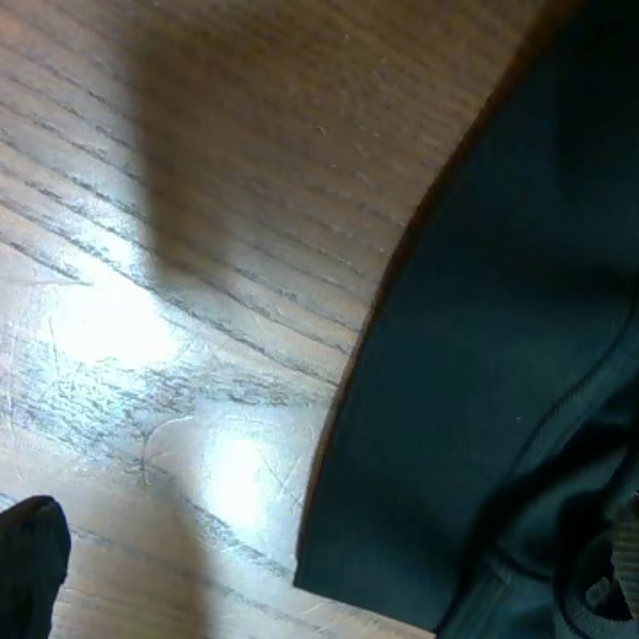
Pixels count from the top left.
Query: Which direction, left or right, aligns the end effector with the black garment at (575, 293)? Answer in JSON.
Result: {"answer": "right"}
Query: Looking at this photo, what's the depth of the black garment at (575, 293) (cm)? Answer in JSON.
Result: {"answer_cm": 15}
